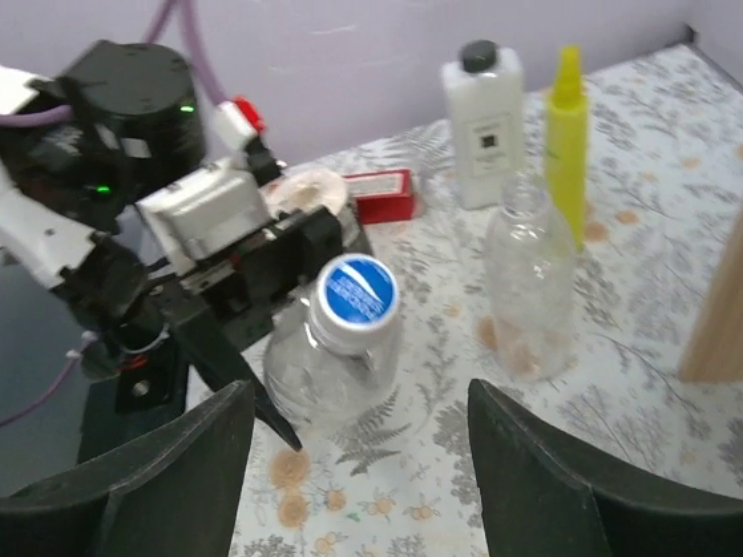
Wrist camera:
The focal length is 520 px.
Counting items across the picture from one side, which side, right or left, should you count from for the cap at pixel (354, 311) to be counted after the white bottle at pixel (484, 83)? right
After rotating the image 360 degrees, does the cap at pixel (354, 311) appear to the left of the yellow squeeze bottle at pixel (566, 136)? yes
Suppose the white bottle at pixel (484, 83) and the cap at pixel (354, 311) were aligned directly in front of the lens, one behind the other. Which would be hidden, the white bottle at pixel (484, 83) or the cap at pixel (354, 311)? the white bottle
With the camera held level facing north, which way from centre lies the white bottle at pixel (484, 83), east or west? east
